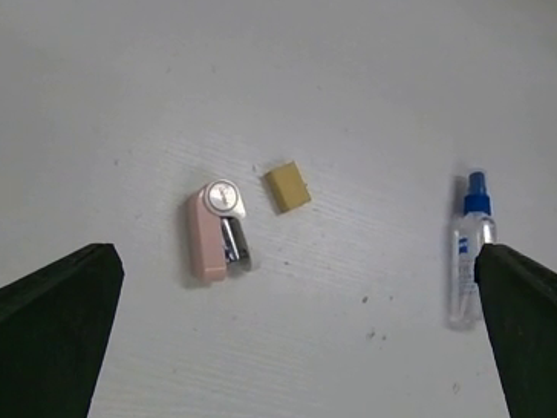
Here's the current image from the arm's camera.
The spot at <447, 72> nearer to the lens than the spot at <49, 51>?
1: Yes 2: No

2

distance the spot at <201, 83> and the spot at <152, 140>
1: 10 cm 2: 6 cm 3: 3 cm 4: 19 cm

2

What depth would a depth sensor at the camera report for the spot at <152, 140>?
1: 41 cm 2: 65 cm

1

Could you check if the spot at <201, 83> is closer to the camera than 110 cm?
1: Yes 2: No

1

What distance separates the spot at <447, 72> from the spot at <207, 77>?
1: 23 cm 2: 11 cm 3: 16 cm

1

What depth would a depth sensor at the camera report for the spot at <144, 231>?
1: 40 cm 2: 11 cm 3: 21 cm

1

